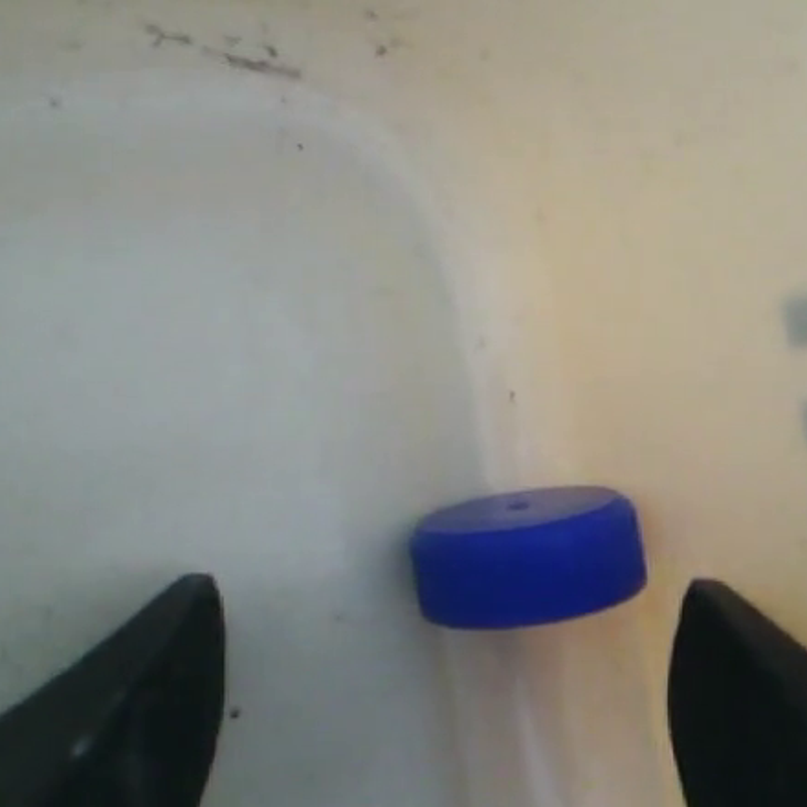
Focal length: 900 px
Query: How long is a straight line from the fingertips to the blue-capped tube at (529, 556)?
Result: Something like 0.6 in.
